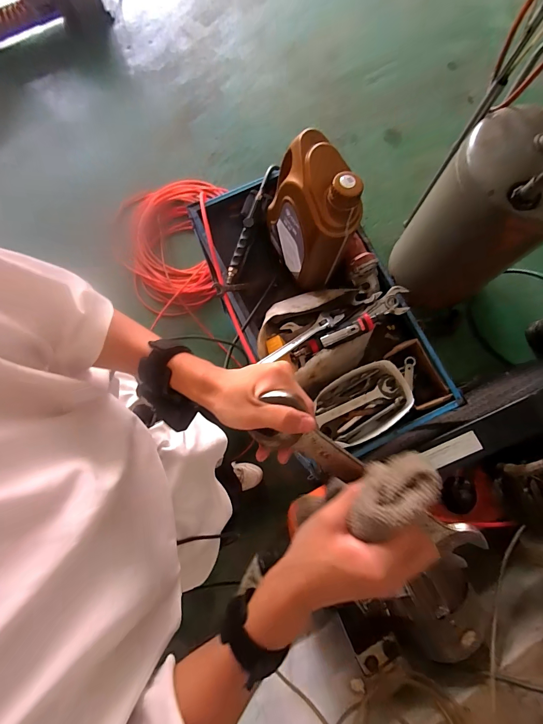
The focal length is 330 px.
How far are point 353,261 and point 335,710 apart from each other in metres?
1.098

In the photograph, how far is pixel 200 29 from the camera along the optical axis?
180.0 cm

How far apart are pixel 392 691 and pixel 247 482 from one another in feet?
2.374

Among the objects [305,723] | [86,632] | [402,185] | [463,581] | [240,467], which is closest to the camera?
[86,632]

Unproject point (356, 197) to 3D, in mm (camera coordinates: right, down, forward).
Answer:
(137, -265, 528)

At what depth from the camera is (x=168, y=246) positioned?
166.2 centimetres

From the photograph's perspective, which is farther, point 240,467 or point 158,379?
point 240,467

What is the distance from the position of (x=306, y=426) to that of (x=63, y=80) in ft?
8.400

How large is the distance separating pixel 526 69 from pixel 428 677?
58.28 inches

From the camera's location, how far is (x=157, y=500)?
1.242 feet

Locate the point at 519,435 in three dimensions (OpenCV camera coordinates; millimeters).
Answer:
(548, 162, 728)

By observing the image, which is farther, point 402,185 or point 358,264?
point 402,185

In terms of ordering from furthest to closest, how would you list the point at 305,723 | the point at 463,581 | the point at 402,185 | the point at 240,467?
the point at 402,185 > the point at 240,467 > the point at 305,723 > the point at 463,581

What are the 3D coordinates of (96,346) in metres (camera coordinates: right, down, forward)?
(-0.176, -0.016, 0.331)

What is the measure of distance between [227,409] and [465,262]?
3.619ft

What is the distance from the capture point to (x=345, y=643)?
1013mm

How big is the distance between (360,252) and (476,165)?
478mm

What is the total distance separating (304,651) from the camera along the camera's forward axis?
109.6 centimetres

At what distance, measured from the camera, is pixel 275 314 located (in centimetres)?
69.6

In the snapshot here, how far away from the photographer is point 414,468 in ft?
0.855

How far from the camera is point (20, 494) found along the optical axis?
0.706 feet

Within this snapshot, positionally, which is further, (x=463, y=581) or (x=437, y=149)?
(x=437, y=149)

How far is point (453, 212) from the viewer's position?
984 mm
